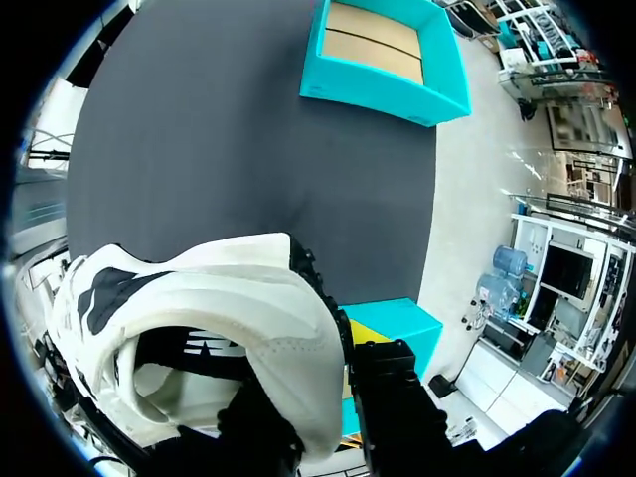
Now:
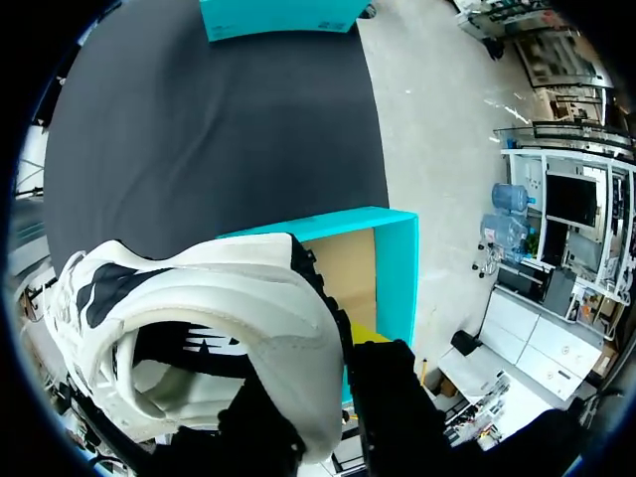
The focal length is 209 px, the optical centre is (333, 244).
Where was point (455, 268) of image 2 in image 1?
[446, 318]
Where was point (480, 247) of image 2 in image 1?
[472, 303]
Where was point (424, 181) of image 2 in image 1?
[436, 238]
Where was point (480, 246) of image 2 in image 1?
[473, 302]
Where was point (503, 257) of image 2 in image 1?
[492, 314]
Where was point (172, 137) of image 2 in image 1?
[249, 204]
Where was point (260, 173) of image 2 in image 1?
[332, 263]
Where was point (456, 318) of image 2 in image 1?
[437, 363]
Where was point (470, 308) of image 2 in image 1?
[452, 356]
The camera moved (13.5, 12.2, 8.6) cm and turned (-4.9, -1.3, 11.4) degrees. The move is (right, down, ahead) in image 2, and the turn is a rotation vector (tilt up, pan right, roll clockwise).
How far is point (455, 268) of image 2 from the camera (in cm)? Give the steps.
In image 1: (446, 318)
Lens distortion: too large to triangulate
Estimated depth ≈ 168.8 cm
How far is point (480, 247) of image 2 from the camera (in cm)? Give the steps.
In image 1: (472, 303)
Lens distortion: too large to triangulate
Estimated depth ≈ 173.5 cm
